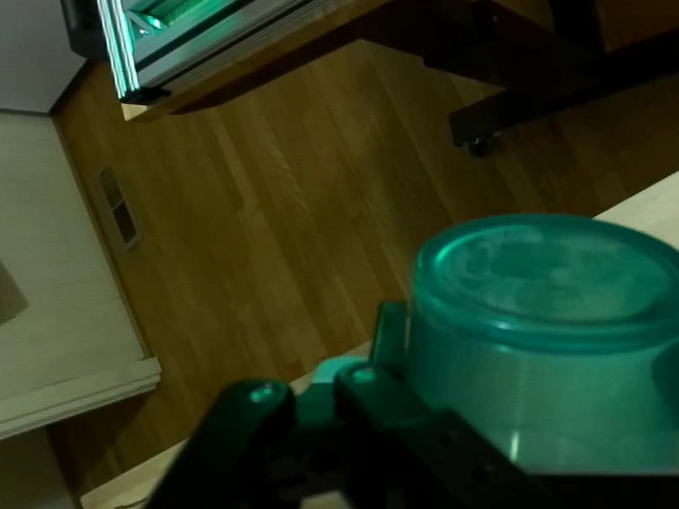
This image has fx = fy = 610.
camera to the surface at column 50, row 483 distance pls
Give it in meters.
2.775 meters from the camera.

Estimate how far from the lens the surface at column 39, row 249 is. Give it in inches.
Around 96.9 inches.

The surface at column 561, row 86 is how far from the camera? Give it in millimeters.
The surface at column 561, row 86 sits about 1018 millimeters away.

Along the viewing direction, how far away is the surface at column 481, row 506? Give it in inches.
I'd say 3.0 inches.

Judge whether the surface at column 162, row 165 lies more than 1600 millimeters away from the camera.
Yes.

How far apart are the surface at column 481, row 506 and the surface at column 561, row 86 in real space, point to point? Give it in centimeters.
It's about 105.8 centimeters.

